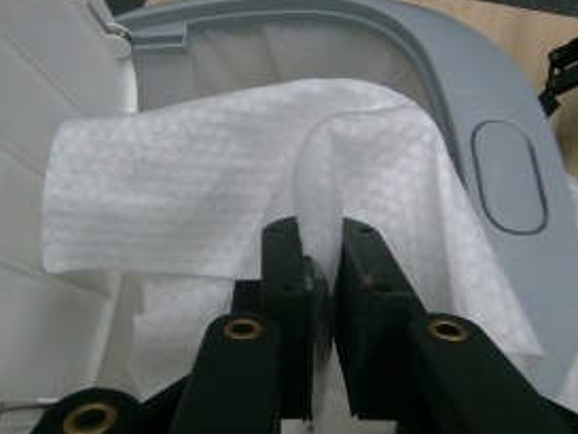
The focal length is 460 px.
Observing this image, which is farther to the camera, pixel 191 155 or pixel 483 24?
pixel 483 24

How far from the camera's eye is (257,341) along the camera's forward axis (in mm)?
66

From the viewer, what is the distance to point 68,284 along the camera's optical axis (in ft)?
0.510

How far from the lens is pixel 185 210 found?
0.445 ft

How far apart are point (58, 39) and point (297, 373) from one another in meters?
0.142

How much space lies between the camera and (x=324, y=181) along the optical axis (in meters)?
0.112

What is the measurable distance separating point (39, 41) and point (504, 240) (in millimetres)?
160

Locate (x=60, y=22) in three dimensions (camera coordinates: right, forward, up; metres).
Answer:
(-0.078, 0.155, 0.067)

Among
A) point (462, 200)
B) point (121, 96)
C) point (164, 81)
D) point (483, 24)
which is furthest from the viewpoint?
point (483, 24)

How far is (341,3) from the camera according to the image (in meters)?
0.194

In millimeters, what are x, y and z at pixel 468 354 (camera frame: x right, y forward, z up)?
(25, 64, -19)

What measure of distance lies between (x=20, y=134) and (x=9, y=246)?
0.104 feet

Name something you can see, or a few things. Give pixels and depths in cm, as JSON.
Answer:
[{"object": "paper towel", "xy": [250, 193], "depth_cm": 13.8}]

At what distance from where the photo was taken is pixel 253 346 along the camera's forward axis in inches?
2.57

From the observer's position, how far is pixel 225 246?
141 mm

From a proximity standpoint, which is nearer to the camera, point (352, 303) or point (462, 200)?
point (352, 303)

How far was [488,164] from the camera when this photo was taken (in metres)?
0.155

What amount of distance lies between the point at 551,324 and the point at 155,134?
0.418 ft
